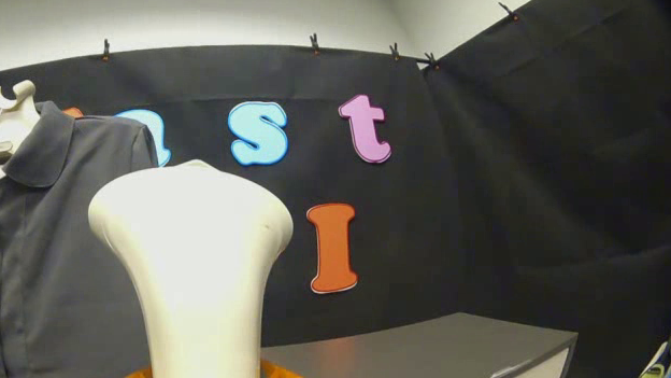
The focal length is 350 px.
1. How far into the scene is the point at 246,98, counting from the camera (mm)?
1210 mm.
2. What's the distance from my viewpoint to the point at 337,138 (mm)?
1297 mm.
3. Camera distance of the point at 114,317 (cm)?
29.6 cm.
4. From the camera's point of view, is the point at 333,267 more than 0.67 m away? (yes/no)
Yes.
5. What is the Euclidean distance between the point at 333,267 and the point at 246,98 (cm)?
74.2 cm.
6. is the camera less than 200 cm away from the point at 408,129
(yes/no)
Yes.
